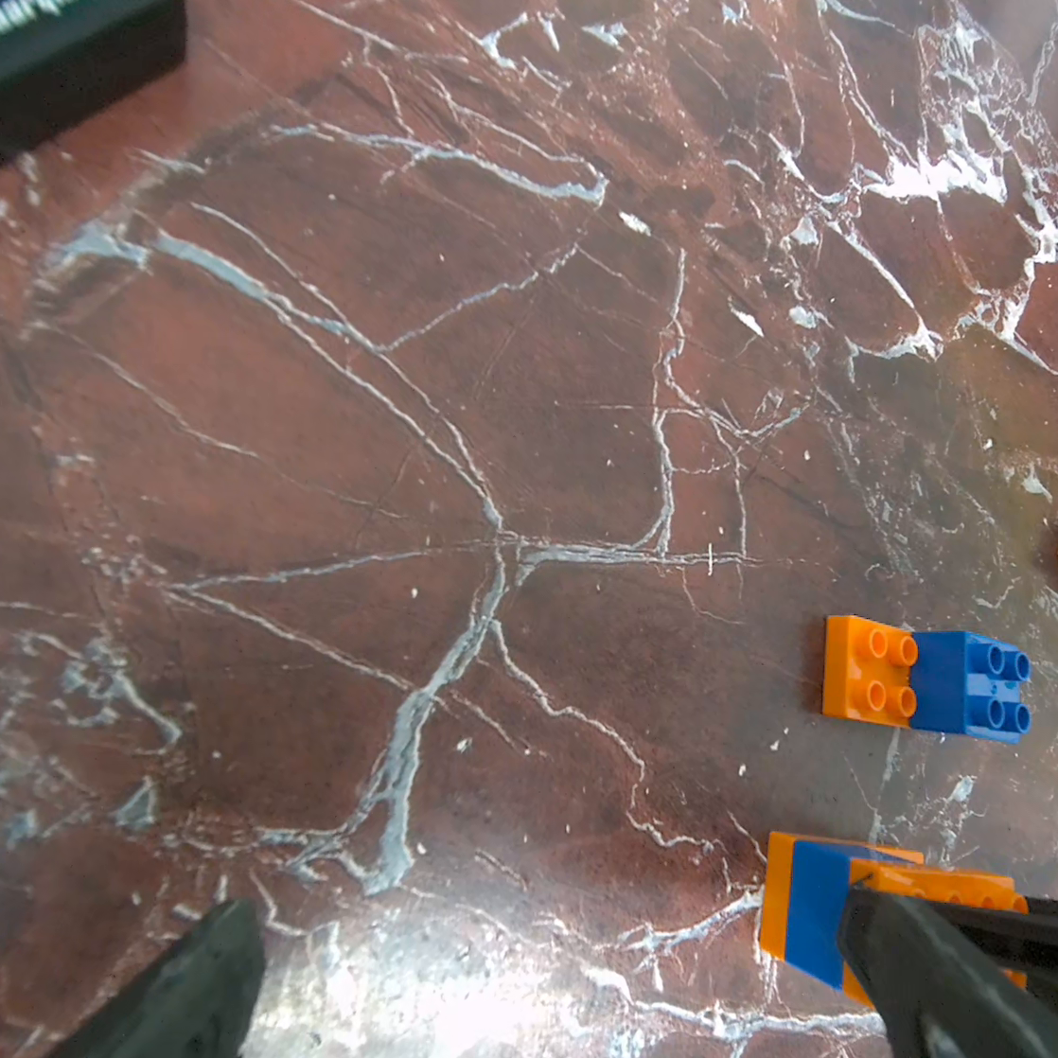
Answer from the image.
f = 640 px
**Question:** Tell me the width of the small blue lego brick near x=973, y=672 in the real world.
A) 37 mm B) 52 mm
**Answer:** A) 37 mm

**Question:** Looking at this photo, what's the depth of the small blue lego brick near x=973, y=672?
A) 335 mm B) 80 mm C) 208 mm D) 129 mm
**Answer:** C) 208 mm

